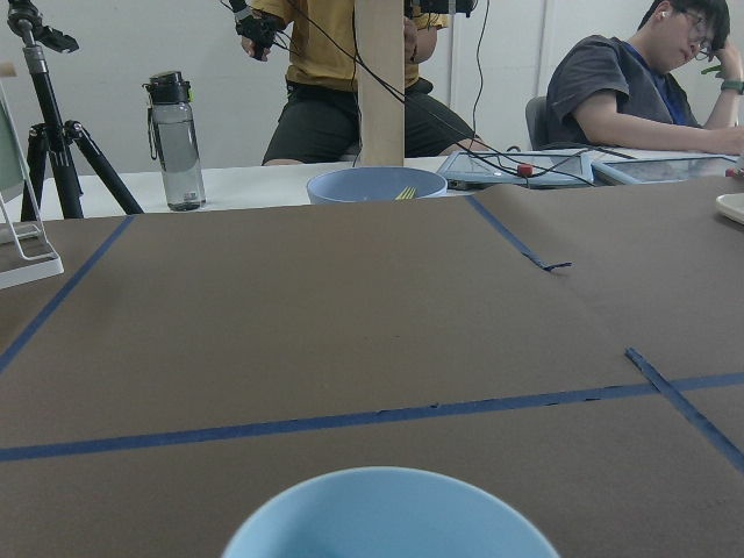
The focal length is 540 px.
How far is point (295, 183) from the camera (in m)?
1.14
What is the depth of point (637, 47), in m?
1.56
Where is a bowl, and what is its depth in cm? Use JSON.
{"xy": [360, 183], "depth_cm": 82.9}
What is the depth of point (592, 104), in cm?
141.0
